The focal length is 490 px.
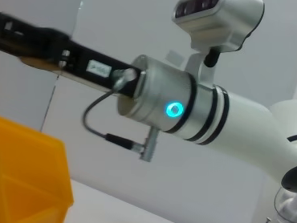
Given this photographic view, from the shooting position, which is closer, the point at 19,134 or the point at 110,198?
the point at 19,134

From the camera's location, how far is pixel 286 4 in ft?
2.631

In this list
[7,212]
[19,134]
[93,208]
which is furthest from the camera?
[93,208]

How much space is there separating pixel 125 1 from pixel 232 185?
0.365 metres

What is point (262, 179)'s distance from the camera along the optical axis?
821 mm

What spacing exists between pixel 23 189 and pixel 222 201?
38.4 centimetres

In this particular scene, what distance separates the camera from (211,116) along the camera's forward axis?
0.507 metres

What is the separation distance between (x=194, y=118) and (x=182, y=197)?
0.371 metres

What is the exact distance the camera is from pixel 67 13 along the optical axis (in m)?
0.836

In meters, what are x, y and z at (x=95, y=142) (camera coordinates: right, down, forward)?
(-0.094, 0.055, 0.874)

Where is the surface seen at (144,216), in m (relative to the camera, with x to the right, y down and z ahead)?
(-0.006, 0.170, 0.808)

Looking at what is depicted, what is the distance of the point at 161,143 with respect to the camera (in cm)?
85.0

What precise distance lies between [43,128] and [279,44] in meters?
0.438

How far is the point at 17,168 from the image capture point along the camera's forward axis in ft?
1.852

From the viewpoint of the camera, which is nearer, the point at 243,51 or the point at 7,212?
the point at 7,212

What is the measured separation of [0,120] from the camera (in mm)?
573

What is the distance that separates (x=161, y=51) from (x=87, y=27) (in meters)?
0.142

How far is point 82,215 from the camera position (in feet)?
2.353

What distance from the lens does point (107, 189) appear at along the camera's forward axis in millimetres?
869

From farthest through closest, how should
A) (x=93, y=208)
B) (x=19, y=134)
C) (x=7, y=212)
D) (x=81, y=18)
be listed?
(x=81, y=18) > (x=93, y=208) > (x=19, y=134) > (x=7, y=212)

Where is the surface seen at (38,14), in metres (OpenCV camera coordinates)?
(-0.172, -0.152, 0.754)

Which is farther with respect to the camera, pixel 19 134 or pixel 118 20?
pixel 118 20

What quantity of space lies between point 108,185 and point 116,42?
0.837ft
